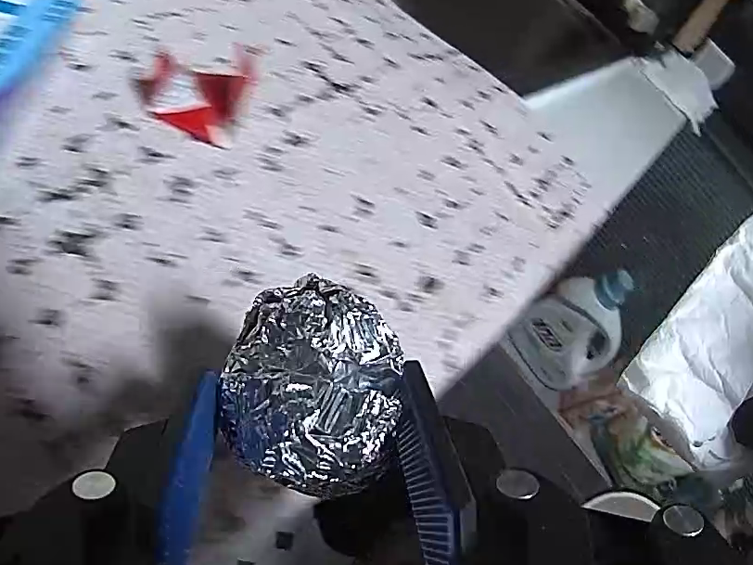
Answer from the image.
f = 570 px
Input: What's the foil snack wrapper seen at (310, 379)'s width?
Output: I'd estimate 36 mm.
Input: distance from camera to the torn red-and-white wrapper seen at (201, 103)?
Output: It's about 238 mm away.
Input: How much distance separates the camera from the foil snack wrapper seen at (310, 379)?
Output: Close to 107 mm.
